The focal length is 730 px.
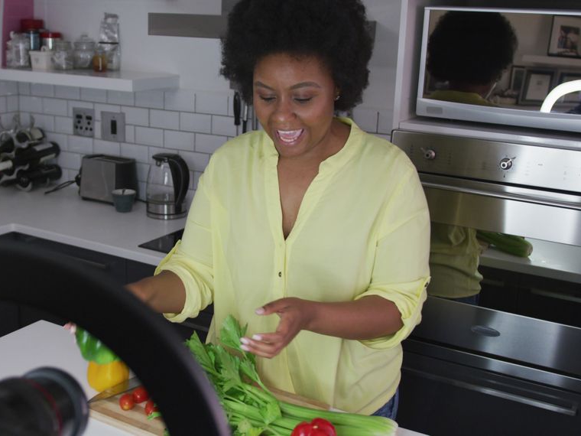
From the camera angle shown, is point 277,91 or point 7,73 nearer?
point 277,91

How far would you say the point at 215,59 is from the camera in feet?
9.82

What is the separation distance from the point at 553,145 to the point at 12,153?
2346mm

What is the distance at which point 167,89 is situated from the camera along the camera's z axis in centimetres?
310

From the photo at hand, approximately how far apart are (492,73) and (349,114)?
0.62m

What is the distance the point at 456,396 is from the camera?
2.37 m

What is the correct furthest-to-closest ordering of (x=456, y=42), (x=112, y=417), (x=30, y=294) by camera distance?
1. (x=456, y=42)
2. (x=112, y=417)
3. (x=30, y=294)

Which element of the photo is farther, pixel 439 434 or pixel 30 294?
pixel 439 434

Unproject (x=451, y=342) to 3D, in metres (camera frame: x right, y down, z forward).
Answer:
(0.51, 0.40, 2.36)

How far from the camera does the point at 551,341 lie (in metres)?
2.22

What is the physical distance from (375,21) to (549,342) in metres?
1.24

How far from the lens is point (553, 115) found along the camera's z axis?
6.89 feet

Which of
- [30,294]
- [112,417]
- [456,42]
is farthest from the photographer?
[456,42]

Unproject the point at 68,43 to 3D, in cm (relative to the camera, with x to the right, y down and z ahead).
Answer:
(-99, -77, 320)

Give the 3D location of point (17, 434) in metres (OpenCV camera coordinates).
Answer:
(-0.14, 0.11, 0.37)

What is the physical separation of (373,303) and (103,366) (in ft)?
1.77

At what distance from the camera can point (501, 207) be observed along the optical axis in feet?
7.22

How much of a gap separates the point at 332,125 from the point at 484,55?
2.37ft

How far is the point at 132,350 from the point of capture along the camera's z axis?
0.39m

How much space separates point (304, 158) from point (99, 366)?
63 cm

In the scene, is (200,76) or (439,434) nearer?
(439,434)

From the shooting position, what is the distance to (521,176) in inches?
85.3

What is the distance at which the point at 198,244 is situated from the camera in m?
1.67
